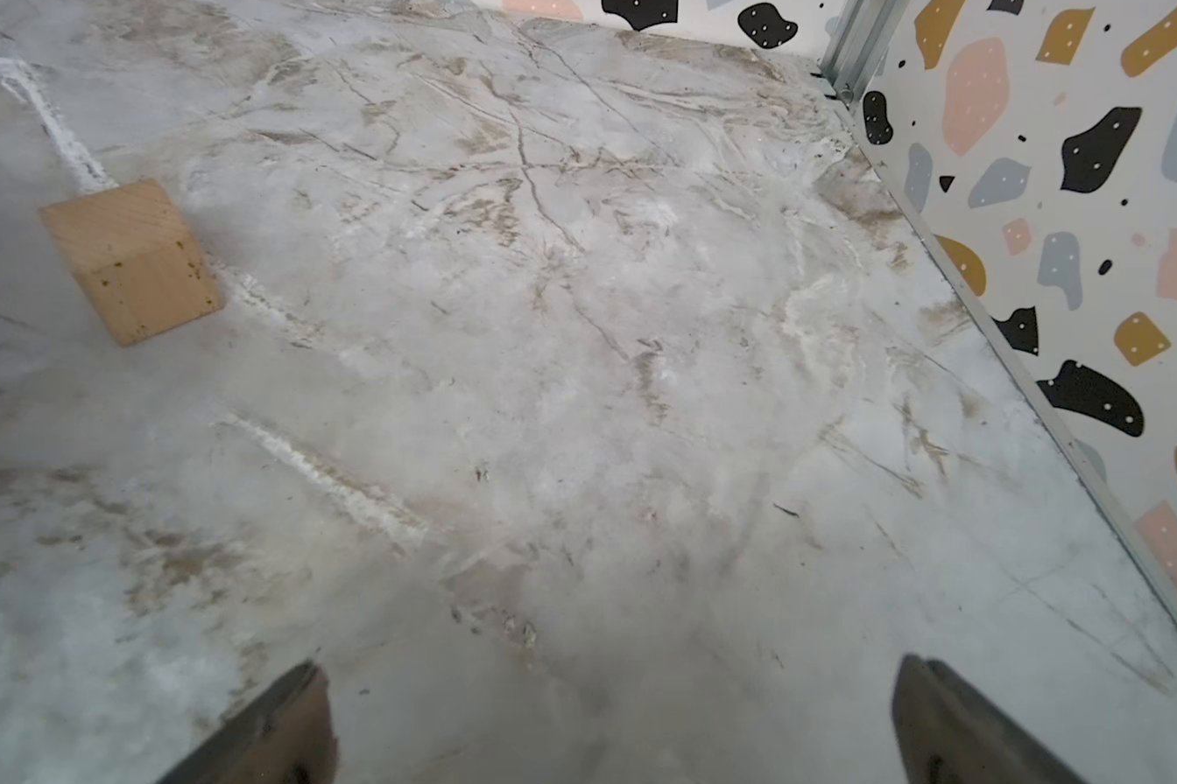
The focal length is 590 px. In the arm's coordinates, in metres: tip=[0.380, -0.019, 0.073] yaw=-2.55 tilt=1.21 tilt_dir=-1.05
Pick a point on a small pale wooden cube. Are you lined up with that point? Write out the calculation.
Small pale wooden cube: at (130, 248)
Spot straight below the gripper: (577, 766)
Offset right in the picture: about -0.137 m
Offset up in the picture: about 0.103 m
Picture right, in the arm's axes = (cos(yaw), sin(yaw)) = (cos(-2.55), sin(-2.55)) = (-0.830, -0.558)
Picture up, in the arm's axes = (-sin(yaw), cos(yaw)) = (0.558, -0.830)
Move = offset right * picture right + offset up * picture up = -0.137 * (-0.830, -0.558) + 0.103 * (0.558, -0.830) = (0.171, -0.009) m
New position = tip + move = (0.380, -0.019) + (0.171, -0.009) = (0.551, -0.028) m
Distance to move = sqrt(0.171^2 + (-0.009)^2) = 0.171 m
Lined up (within 0.02 m)? 0.171 >= 0.02, so no
